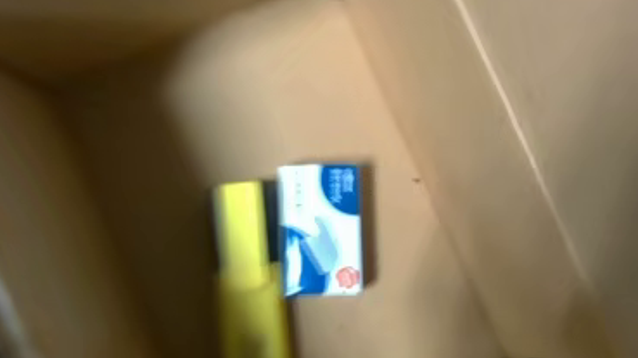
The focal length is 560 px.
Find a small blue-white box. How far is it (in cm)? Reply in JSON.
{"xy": [319, 185], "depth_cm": 22.7}
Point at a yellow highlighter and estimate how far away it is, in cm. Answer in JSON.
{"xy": [249, 277], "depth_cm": 22.2}
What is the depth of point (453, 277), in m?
0.239
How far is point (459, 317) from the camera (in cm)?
23.9
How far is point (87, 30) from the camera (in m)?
0.195
